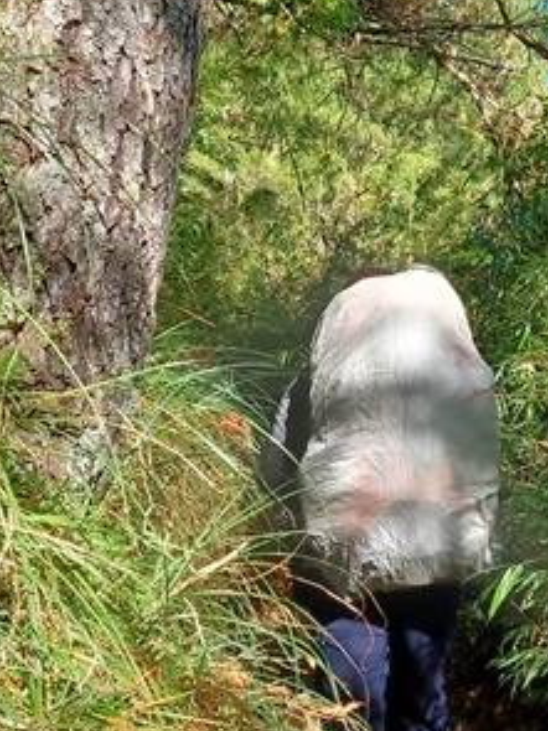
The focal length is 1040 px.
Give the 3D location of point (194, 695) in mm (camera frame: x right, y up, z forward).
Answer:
(-102, -423, 1323)

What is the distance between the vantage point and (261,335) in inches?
129

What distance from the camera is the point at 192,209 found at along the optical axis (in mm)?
3703

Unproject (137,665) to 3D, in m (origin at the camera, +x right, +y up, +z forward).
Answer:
(-0.17, -0.37, 1.27)

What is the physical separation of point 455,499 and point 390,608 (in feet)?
0.98

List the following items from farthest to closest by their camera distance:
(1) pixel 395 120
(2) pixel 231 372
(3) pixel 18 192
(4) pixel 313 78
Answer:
(1) pixel 395 120
(4) pixel 313 78
(2) pixel 231 372
(3) pixel 18 192

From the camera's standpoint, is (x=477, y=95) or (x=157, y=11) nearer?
(x=157, y=11)

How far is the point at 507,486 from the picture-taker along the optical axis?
8.07 ft

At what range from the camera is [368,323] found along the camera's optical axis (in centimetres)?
204

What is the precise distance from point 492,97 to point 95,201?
292 cm

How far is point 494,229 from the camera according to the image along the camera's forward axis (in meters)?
3.37

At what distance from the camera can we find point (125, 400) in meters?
1.62

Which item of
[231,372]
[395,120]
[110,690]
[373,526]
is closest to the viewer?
[110,690]

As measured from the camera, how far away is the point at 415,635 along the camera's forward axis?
216cm

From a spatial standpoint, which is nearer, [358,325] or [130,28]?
[130,28]

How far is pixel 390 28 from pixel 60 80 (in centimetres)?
262

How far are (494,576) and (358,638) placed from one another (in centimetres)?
42

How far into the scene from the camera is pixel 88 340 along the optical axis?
160cm

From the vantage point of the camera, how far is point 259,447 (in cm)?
211

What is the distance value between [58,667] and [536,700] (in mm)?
1786

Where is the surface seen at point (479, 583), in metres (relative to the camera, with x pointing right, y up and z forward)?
(0.50, -0.53, 2.50)

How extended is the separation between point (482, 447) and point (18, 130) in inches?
39.7

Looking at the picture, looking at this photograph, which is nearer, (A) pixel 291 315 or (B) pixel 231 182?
(A) pixel 291 315
